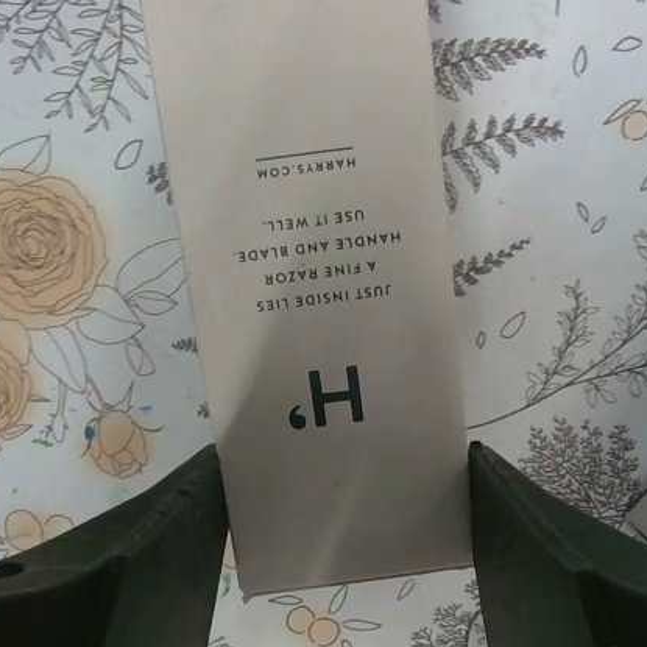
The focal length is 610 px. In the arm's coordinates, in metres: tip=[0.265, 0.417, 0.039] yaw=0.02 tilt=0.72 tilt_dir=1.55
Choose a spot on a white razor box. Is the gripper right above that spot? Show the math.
White razor box: pixel (315, 279)
Where the gripper would land: (350, 459)
Offset right in the image ≈ -0.007 m
Offset up in the image ≈ 0.043 m
Image right, in the arm's axes = (cos(yaw), sin(yaw)) = (cos(0.02), sin(0.02)) = (1.000, 0.020)
Image up, in the arm's axes = (-sin(yaw), cos(yaw)) = (-0.020, 1.000)
Move = offset right · image right + offset up · image up = -0.007 · (1.000, 0.020) + 0.043 · (-0.020, 1.000) = (-0.008, 0.043) m
Goal = tip + move = (0.265, 0.417) + (-0.008, 0.043) = (0.257, 0.460) m
Distance to move = √((-0.008)² + 0.043²) = 0.044 m
Lined up (within 0.02 m)? 0.044 ≥ 0.02, so no
